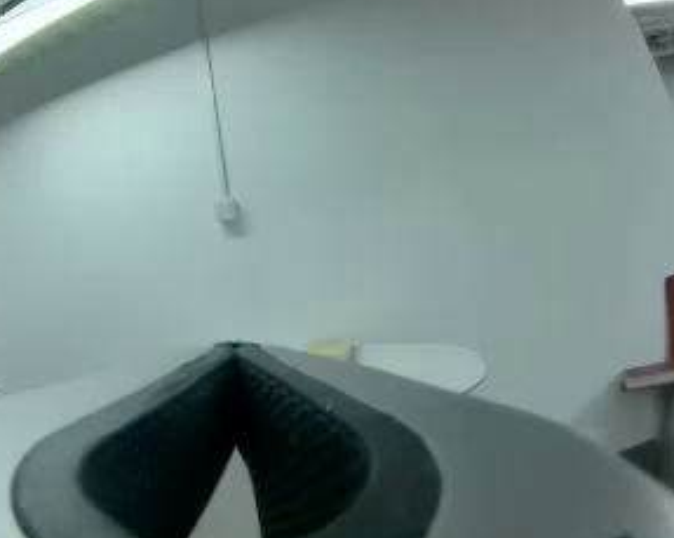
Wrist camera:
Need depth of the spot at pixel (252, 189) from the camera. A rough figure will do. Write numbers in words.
Five feet
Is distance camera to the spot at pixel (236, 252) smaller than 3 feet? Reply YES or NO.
NO
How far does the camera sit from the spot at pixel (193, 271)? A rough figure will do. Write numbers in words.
Five feet
